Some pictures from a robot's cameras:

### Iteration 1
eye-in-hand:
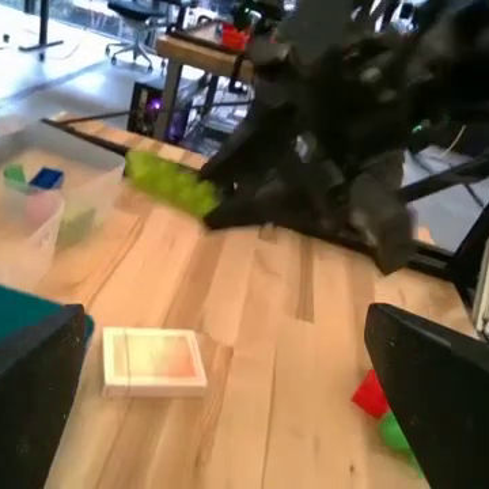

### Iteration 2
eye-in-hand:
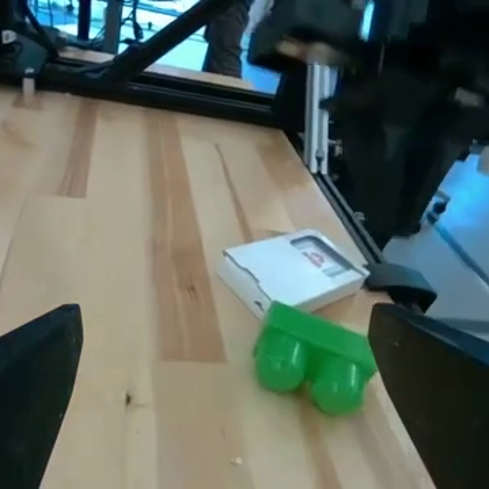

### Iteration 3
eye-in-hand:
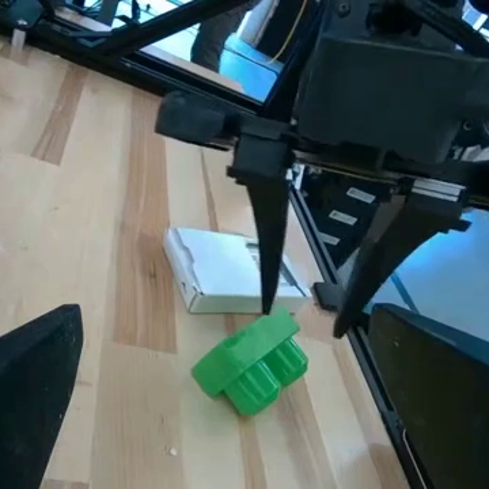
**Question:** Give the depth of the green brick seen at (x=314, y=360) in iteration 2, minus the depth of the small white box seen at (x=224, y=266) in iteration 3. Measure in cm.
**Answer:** -5.9

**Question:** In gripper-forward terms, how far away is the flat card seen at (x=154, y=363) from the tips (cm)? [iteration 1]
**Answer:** 24.2

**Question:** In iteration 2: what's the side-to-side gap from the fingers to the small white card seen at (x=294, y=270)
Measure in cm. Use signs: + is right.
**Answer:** +5.7

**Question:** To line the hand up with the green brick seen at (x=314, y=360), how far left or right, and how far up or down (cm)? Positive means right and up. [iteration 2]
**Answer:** [+5.4, -8.1]

